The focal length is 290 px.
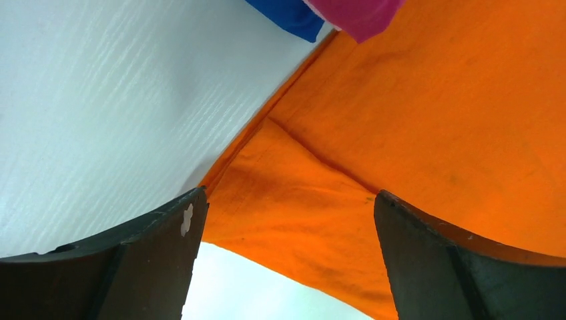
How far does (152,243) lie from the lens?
93mm

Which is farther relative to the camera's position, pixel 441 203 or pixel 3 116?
pixel 441 203

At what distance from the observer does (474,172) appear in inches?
9.76

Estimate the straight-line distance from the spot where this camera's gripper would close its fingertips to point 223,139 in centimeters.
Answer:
7.4

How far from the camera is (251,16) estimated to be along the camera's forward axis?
167mm

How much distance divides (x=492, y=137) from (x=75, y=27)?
29.9cm

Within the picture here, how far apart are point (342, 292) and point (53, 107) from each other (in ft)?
0.93

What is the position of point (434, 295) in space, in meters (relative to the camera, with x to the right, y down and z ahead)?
(0.044, 0.041, 0.086)

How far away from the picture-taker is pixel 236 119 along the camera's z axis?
0.635 feet

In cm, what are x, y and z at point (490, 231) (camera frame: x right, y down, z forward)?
(20.4, 7.1, 28.6)

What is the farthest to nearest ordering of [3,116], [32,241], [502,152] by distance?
[502,152]
[32,241]
[3,116]

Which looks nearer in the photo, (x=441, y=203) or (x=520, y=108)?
(x=520, y=108)

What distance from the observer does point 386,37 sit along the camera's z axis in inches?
7.26

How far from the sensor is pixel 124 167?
0.642 feet

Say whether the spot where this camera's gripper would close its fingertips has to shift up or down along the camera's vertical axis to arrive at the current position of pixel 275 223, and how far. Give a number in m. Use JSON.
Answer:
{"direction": "down", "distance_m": 0.032}

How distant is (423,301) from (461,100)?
6.80 inches

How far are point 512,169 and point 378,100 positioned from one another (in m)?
0.15

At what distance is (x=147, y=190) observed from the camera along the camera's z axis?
206 mm

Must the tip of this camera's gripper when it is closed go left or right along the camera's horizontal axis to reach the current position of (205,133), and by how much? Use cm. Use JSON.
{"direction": "left", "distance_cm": 5.5}

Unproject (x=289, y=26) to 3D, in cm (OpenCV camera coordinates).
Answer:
(0.1, -7.7, 16.6)

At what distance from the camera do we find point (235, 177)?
0.21m

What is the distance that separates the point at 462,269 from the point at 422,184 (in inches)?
7.31

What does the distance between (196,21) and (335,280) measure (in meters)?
0.25

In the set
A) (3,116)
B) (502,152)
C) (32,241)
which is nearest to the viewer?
(3,116)

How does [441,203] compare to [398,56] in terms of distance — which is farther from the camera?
[441,203]

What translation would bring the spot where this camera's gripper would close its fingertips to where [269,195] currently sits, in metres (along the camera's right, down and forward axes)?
(-0.014, 0.008, 0.073)

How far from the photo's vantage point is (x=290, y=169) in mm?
214
